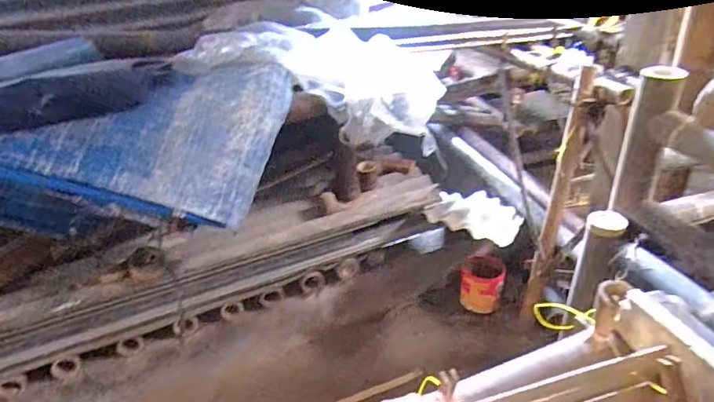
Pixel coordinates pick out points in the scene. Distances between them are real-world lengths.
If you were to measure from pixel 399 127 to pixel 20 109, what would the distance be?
955 millimetres

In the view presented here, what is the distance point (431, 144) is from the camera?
1532 millimetres

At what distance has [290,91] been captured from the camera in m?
1.370

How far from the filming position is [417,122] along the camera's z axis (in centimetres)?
152.4

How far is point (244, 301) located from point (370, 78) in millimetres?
784

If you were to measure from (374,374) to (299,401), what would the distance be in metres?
0.273

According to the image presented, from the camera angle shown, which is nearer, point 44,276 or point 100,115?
point 100,115

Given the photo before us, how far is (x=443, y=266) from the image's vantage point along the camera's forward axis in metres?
1.759

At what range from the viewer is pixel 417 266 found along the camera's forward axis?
1735mm

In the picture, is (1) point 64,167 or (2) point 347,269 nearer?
(1) point 64,167

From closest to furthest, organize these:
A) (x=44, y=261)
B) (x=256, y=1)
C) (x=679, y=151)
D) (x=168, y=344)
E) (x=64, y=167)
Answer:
(x=679, y=151)
(x=64, y=167)
(x=44, y=261)
(x=168, y=344)
(x=256, y=1)

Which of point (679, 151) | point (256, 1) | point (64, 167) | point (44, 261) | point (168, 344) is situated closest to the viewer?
point (679, 151)

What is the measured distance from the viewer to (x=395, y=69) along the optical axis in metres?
1.545

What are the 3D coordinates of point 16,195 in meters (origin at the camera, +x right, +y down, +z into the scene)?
(-0.807, -0.012, 1.174)

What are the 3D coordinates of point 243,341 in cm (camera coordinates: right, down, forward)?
(-35.9, 44.3, 156.7)

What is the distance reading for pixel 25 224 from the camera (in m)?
1.239

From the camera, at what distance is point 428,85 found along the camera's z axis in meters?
1.579

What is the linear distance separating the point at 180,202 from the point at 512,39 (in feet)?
3.840

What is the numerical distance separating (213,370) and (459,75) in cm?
179.0

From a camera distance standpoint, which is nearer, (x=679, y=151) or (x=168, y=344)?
(x=679, y=151)

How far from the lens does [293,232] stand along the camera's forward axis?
57.18 inches

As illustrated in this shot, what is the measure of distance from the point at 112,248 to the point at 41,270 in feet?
0.645

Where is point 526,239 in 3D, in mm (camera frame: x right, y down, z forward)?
(583, 133, 1699)
